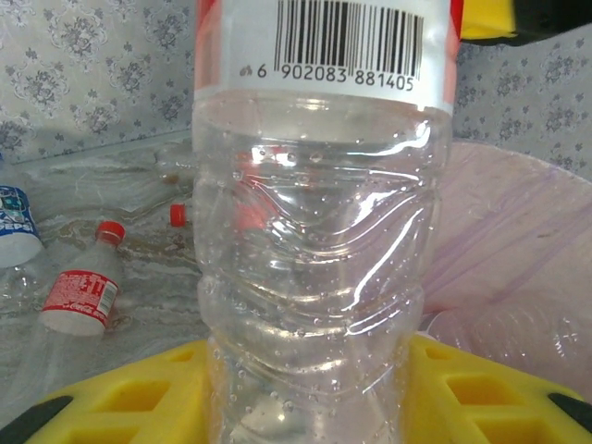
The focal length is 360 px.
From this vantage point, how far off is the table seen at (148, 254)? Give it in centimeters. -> 47.3 cm
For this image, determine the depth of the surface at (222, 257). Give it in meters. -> 0.080 m
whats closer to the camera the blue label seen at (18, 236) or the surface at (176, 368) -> The surface at (176, 368)
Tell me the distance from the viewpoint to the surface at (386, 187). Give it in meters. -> 0.080 m
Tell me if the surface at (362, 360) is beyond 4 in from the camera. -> No
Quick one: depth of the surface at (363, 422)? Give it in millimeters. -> 74 mm
